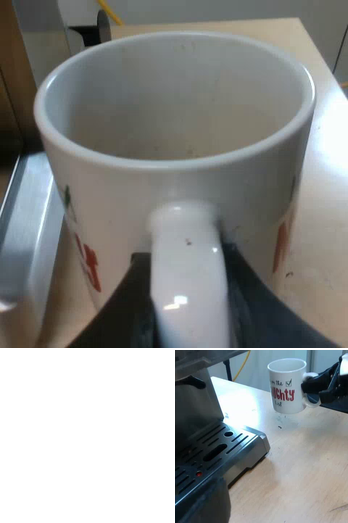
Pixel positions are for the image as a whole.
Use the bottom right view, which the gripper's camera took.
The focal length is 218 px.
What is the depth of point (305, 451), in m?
0.509
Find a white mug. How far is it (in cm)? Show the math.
Location: (286, 386)
Edge pixels: (291, 358), (298, 412)
Apparent span = √((298 - 291)² + (412 - 358)²) = 54 px
Real span ≈ 11.8 cm
Depth = focal length × real span / apparent span = 218 × 11.8 / 54 = 47.6 cm
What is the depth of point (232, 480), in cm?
40.5
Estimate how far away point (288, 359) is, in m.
0.479
